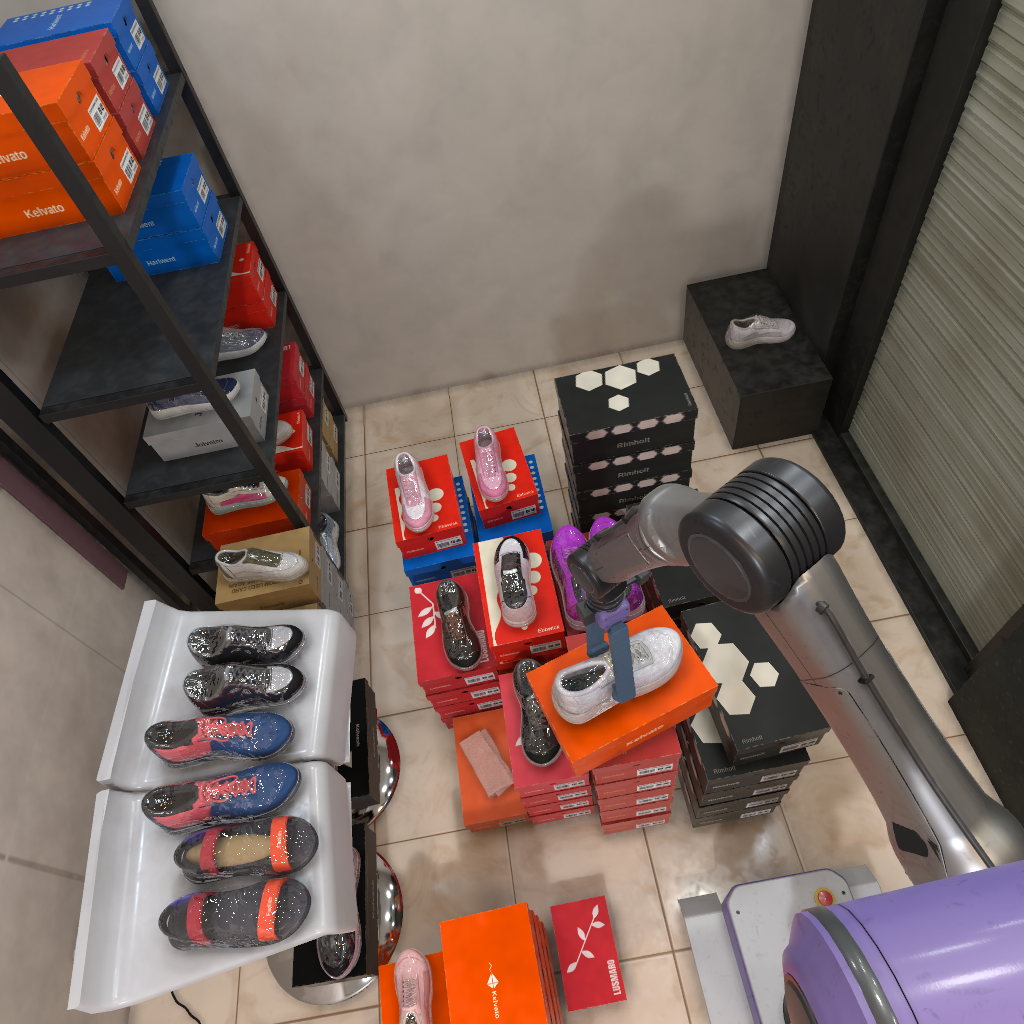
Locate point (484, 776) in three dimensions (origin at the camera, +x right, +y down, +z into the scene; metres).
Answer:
(-0.081, 0.782, 2.099)

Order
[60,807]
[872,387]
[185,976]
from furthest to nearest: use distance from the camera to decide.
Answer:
[872,387] > [60,807] > [185,976]

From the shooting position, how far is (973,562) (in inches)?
83.41

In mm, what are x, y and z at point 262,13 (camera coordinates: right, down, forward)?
(-718, -1434, 2041)

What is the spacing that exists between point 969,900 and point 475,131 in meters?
2.521

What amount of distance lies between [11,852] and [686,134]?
2.914 metres

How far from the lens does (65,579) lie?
207.5 centimetres

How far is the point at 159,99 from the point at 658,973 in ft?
8.817

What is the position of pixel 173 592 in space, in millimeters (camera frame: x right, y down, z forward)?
(-1230, 293, 2579)

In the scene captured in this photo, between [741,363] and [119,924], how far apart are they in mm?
2499

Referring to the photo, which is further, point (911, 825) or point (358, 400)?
point (358, 400)

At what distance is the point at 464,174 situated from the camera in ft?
8.194

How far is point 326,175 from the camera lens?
2431 mm

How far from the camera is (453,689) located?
6.845 ft

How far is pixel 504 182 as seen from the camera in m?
2.541

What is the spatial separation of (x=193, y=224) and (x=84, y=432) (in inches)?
31.09

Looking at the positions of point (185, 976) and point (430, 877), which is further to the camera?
point (430, 877)

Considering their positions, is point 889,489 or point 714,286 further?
point 714,286

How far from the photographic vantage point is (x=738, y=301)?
290.1cm

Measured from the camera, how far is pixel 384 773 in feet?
7.376

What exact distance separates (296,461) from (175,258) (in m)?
0.775

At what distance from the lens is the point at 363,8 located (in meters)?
2.067

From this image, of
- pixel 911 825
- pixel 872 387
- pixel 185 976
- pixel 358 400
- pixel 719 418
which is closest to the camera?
pixel 911 825
